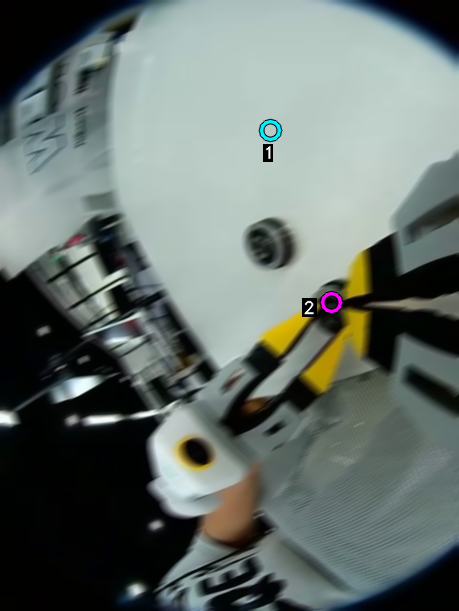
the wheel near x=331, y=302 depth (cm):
13.2
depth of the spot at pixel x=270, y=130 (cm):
11.2
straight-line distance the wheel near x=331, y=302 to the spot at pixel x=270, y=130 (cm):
14.0
